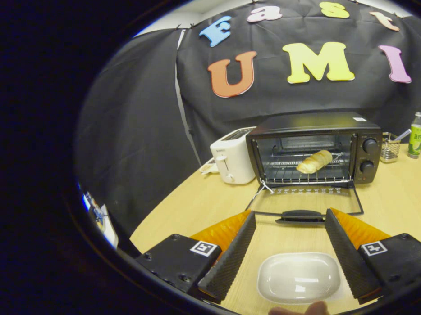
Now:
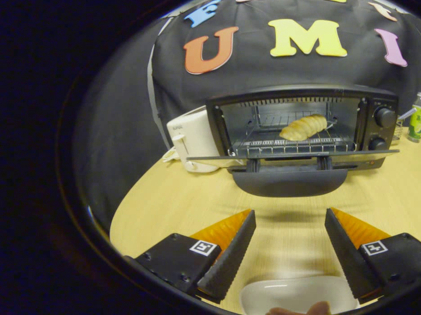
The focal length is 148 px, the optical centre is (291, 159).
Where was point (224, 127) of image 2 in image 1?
[259, 155]
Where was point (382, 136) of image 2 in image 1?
[370, 159]
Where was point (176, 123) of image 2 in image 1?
[219, 147]
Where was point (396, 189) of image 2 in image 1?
[383, 199]
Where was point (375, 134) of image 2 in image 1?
[364, 158]
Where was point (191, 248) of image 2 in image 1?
on the gripper
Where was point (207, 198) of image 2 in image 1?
[243, 202]
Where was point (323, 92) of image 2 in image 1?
[325, 131]
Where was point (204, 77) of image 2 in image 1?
[231, 101]
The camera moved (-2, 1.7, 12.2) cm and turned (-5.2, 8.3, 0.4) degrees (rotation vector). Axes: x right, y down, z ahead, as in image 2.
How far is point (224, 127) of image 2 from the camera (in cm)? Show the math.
In image 1: (259, 155)
Lens distortion: too large to triangulate
Estimated depth ≈ 24.4 cm
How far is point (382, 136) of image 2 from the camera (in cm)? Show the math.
In image 1: (370, 159)
Lens distortion: too large to triangulate
Estimated depth ≈ 22.9 cm
